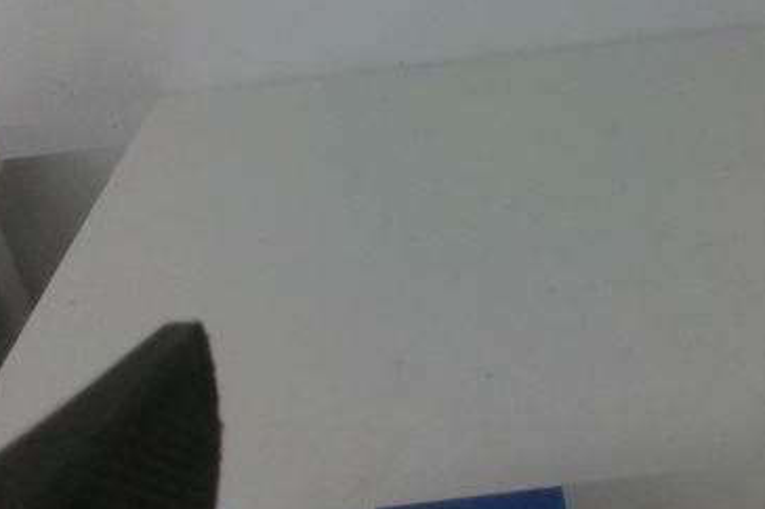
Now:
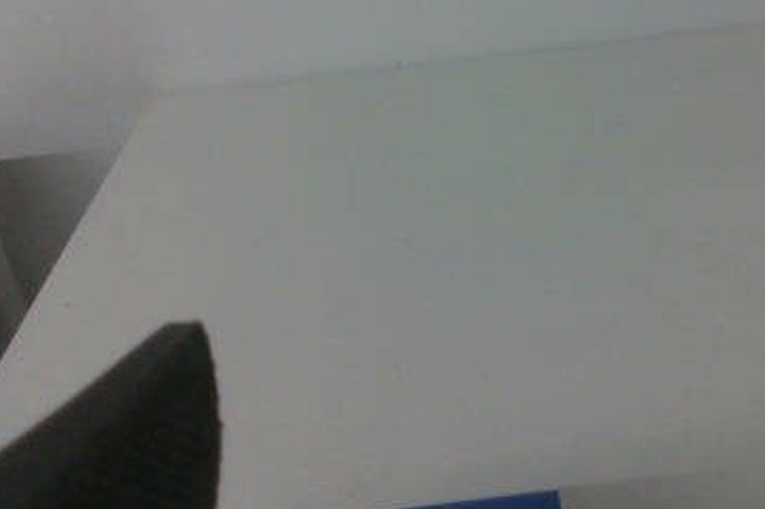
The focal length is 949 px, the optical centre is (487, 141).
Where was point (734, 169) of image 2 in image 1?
[737, 168]
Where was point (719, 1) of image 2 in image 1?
[723, 0]
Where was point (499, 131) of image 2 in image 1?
[502, 130]
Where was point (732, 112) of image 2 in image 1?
[735, 111]
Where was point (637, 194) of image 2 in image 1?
[640, 193]
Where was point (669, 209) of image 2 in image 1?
[672, 208]
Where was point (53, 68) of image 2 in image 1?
[58, 68]
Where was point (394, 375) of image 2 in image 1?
[397, 373]
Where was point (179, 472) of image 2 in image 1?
on the gripper
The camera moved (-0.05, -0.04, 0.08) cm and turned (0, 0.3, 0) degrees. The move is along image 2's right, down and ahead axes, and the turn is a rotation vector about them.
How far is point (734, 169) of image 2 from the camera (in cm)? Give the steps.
Match in image 1: (737, 168)
Lens distortion: small
With the camera's turn undone = (737, 168) rotated by (0, -0.3, 0) degrees = (732, 168)
Parallax in x = 732 - 734 = -2 px, too small to triangulate
Depth: about 48.7 cm
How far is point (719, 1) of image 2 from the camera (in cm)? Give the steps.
Match in image 1: (723, 0)
Lens distortion: small
With the camera's turn undone = (723, 0) rotated by (0, -0.3, 0) degrees = (718, 0)
Parallax in x = 718 - 719 = -1 px, too small to triangulate
Depth: about 63.2 cm
